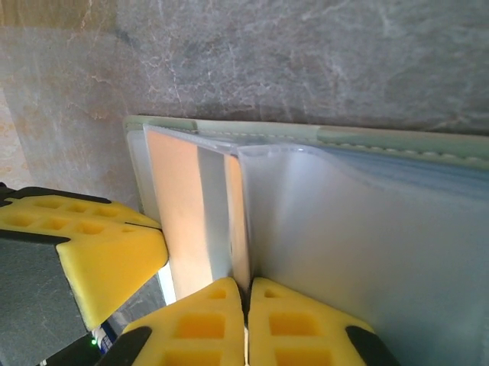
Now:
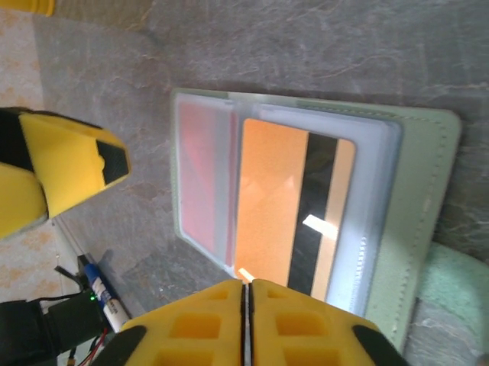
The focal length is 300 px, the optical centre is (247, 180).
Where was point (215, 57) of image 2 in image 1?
[183, 84]
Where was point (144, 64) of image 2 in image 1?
[95, 88]
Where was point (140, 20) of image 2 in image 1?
[79, 27]
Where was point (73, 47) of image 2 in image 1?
[23, 64]
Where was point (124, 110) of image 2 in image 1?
[86, 145]
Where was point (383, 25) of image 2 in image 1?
out of view
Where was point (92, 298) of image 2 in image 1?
[93, 342]
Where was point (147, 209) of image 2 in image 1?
hidden
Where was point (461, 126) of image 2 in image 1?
out of view
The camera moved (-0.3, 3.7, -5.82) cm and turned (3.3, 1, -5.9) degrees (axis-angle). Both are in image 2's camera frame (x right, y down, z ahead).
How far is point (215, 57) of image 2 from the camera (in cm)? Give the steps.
In image 1: (183, 84)
Lens distortion: small
Corrected for the turn = (183, 84) rotated by (-3.3, -1, 5.9) degrees = (188, 96)
Shift in y = 96 - 57 = 39 px
Pixels from centre = 96 - 180 = -84 px
Depth = (focal length × move down - pixels from centre × move ahead) / shift = (300 × 3.7 - (-84) × (-5.82)) / 39 = (1110 - 488.88) / 39 = 621.12 / 39 = 15.9 cm
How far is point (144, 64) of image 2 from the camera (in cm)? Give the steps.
In image 1: (95, 88)
Lens distortion: small
Corrected for the turn = (95, 88) rotated by (-3.3, -1, 5.9) degrees = (100, 91)
Shift in x = 100 - 144 = -44 px
Pixels from centre = 100 - 247 = -147 px
Depth = (focal length × move right - pixels from centre × move ahead) / shift = (300 × (-0.3) - (-147) × (-5.82)) / (-44) = (-90 - 855.54) / (-44) = -945.54 / (-44) = 21.5 cm
